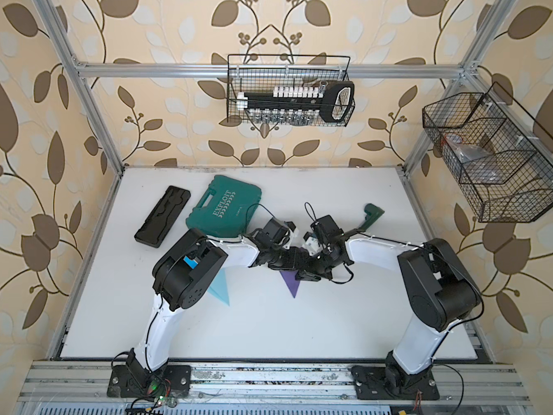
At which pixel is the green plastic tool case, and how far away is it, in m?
(225, 207), 1.043 m
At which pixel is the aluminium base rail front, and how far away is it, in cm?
(488, 382), 75.5 cm
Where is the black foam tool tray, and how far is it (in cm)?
(157, 226), 103.5 cm
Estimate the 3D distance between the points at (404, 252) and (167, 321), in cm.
45.3
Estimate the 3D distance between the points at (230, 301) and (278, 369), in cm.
21.7
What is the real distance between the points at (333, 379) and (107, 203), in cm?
97.5
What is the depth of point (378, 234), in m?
1.022
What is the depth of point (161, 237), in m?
1.004
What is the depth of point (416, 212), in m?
1.106
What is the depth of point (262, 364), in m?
0.776
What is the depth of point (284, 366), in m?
0.774
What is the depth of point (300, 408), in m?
0.712
